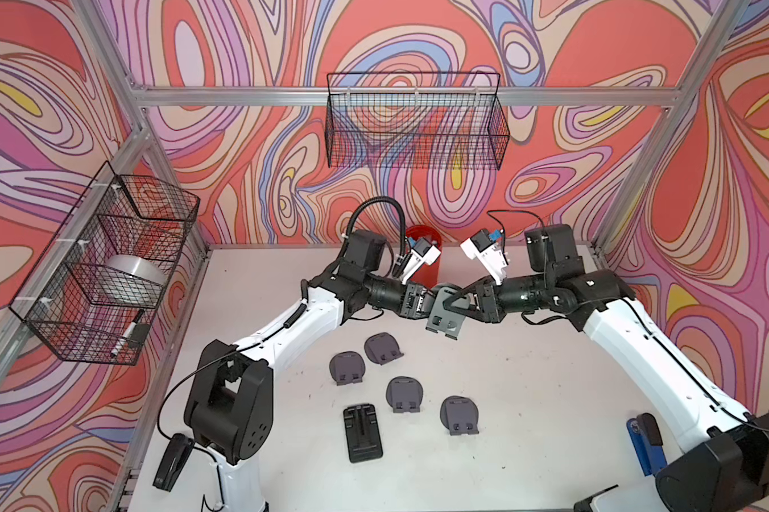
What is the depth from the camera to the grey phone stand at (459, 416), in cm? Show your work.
Edge pixels: (438, 416), (480, 416)
True size ≈ 8.9 cm
Size in pixels = 480 - 438 = 42 px
Focal length ≈ 420 px
Distance = focal length * true size / size in pixels = 420 * 8.9 / 42 = 89.0 cm
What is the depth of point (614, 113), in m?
0.970
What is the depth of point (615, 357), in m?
0.523
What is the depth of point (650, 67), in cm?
89.2
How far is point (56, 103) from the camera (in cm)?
71.5
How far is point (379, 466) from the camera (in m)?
0.849
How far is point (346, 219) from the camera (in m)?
1.192
